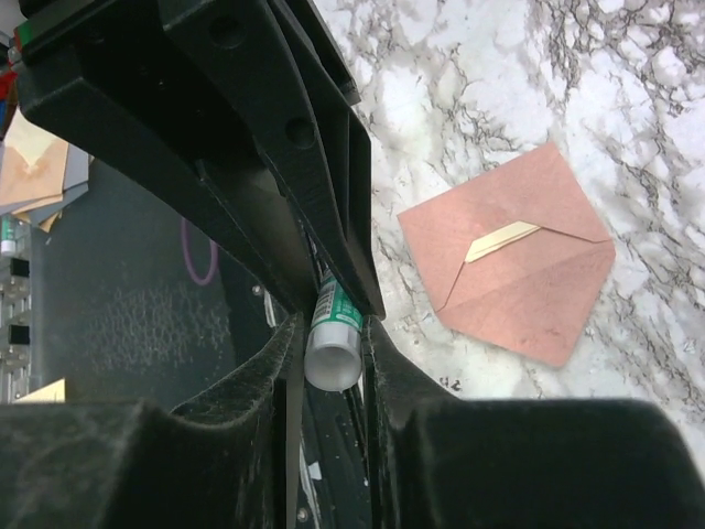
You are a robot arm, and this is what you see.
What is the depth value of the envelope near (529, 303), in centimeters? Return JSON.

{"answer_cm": 37.3}

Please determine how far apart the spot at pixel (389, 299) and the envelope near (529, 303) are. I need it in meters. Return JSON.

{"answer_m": 0.134}

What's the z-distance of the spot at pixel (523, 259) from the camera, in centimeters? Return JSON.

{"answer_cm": 39.2}

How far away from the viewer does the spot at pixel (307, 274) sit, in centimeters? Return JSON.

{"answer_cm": 17.9}

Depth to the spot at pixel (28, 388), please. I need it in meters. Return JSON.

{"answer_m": 0.646}

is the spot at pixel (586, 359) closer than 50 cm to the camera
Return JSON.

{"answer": true}

